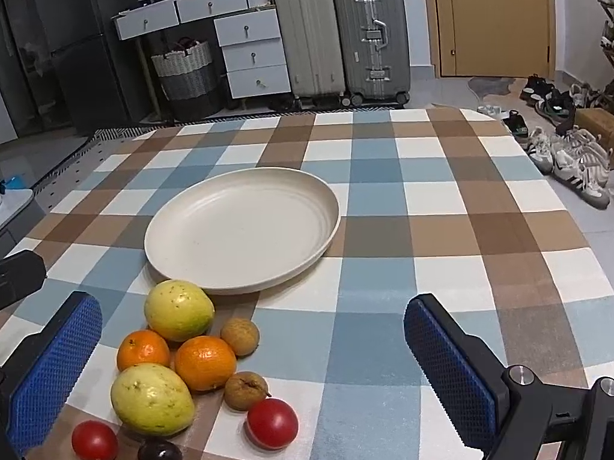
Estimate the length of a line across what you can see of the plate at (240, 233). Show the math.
True span ≈ 19.3 cm
Edge pixels: (146, 257), (338, 206)
Apparent span = √((338 − 146)² + (257 − 206)²) = 199 px
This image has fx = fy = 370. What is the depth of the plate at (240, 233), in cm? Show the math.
Distance from the camera = focal length × true span ÷ apparent span = 370 × 19.3 ÷ 199 = 35.9 cm
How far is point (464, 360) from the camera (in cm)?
7.3
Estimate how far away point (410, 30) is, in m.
1.994
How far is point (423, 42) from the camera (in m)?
2.008
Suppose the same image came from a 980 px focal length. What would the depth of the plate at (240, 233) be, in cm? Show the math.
Distance from the camera = focal length × true span ÷ apparent span = 980 × 19.3 ÷ 199 = 95.0 cm
